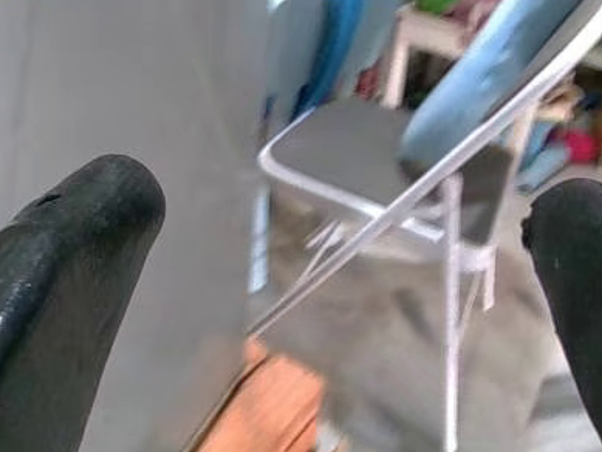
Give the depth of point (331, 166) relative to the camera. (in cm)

99.2 cm

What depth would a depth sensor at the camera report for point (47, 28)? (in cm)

35.7 cm

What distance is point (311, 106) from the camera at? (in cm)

115.3 cm

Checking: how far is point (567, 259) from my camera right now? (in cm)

9.2 cm

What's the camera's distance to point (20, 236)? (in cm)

7.2 cm

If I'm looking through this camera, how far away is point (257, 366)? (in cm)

93.1 cm

